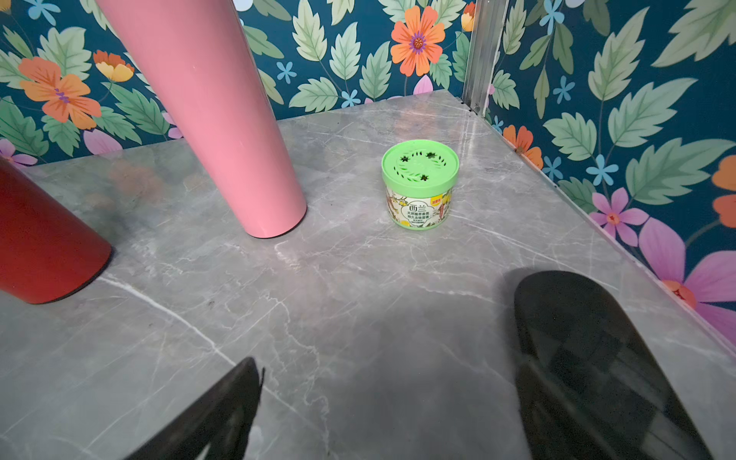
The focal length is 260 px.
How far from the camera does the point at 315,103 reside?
421mm

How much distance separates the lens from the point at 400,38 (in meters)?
0.390

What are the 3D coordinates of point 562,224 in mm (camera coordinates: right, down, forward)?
(169, 1, 240)

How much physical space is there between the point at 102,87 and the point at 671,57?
629 mm

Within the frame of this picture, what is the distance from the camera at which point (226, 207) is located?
280mm

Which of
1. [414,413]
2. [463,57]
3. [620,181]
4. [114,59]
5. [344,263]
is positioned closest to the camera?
[414,413]

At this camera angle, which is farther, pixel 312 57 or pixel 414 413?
pixel 312 57

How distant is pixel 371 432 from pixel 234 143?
0.624 feet

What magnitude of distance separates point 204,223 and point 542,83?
1.434ft

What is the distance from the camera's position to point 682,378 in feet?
0.507

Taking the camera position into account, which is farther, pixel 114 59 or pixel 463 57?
pixel 463 57

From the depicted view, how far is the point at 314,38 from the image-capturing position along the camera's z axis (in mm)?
364

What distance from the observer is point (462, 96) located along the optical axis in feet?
1.524

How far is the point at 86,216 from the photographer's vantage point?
0.288 metres

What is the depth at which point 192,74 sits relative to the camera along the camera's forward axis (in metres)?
0.145

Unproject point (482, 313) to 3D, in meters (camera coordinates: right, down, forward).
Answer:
(0.075, 0.061, 0.187)

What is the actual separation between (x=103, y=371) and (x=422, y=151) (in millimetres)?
284

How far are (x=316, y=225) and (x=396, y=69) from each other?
0.977 ft

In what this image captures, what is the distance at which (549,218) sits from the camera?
0.803ft

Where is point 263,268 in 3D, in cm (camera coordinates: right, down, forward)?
(-10.1, 3.6, 22.4)

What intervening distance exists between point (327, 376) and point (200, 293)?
0.129 meters

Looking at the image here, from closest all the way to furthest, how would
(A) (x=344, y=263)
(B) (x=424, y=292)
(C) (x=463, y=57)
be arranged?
(B) (x=424, y=292) < (A) (x=344, y=263) < (C) (x=463, y=57)

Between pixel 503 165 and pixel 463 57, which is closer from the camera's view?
pixel 503 165
